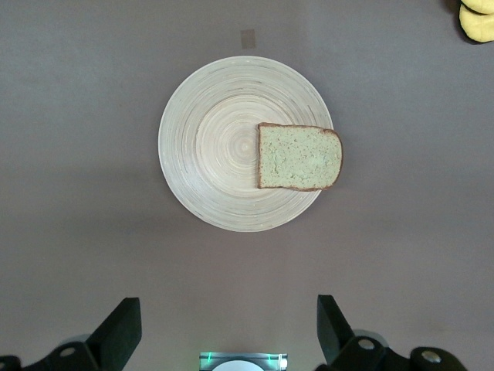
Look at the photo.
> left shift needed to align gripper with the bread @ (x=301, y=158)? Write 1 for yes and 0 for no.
0
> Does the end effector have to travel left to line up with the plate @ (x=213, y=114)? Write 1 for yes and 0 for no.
1
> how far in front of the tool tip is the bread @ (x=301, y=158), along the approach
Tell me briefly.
35.3 centimetres from the fingertips.
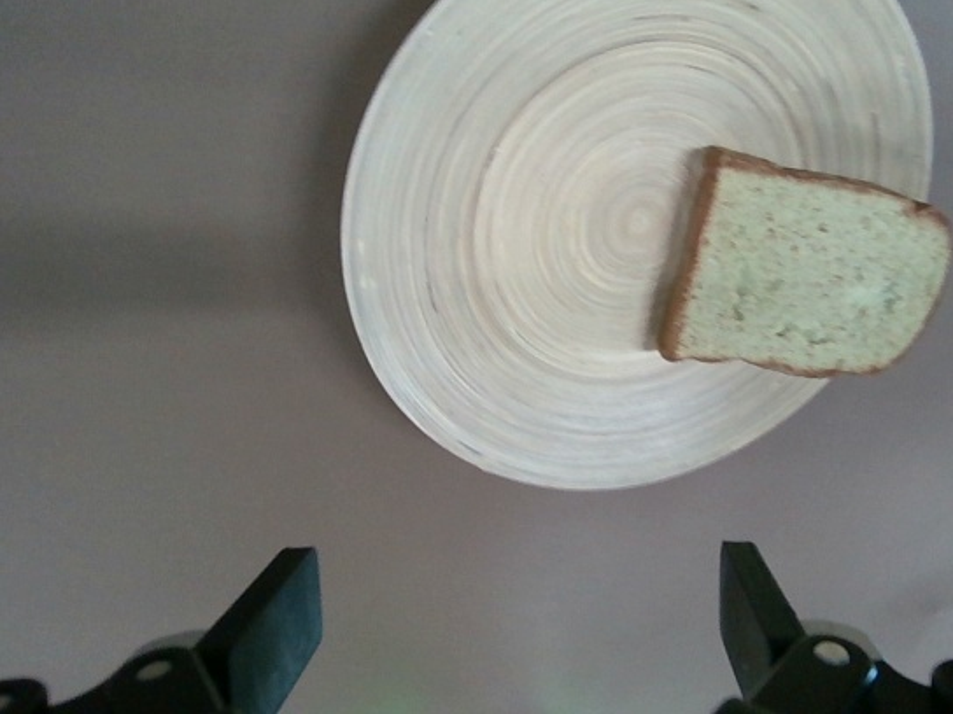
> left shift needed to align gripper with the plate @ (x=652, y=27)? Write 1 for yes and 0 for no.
0
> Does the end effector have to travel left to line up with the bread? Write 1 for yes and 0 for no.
0
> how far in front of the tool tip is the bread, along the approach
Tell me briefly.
20.2 centimetres from the fingertips.
